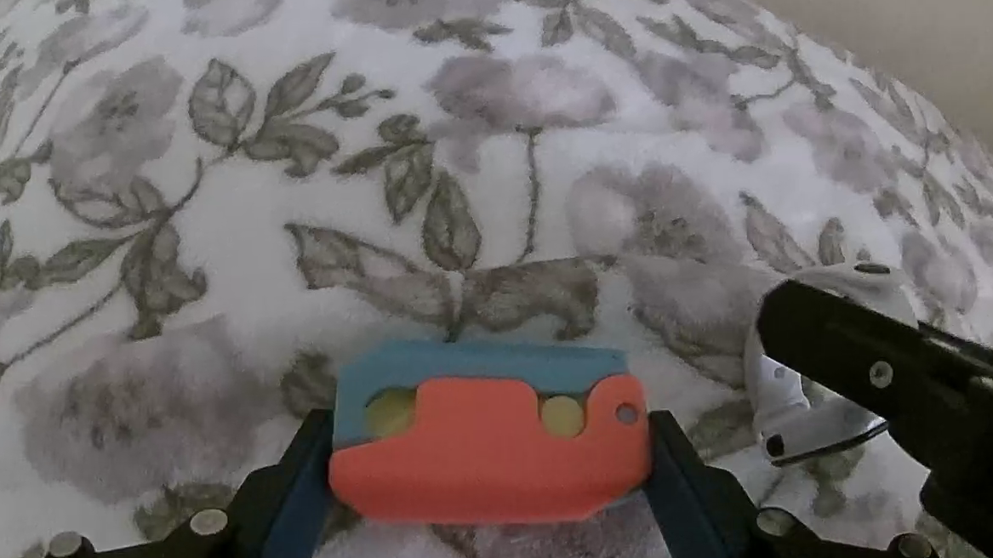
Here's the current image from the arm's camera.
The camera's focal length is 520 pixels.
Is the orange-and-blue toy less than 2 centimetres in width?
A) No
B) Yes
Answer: A
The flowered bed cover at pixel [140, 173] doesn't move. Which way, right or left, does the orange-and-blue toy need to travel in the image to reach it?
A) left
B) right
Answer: A
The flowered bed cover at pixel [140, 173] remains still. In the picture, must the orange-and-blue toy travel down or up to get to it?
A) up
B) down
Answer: A
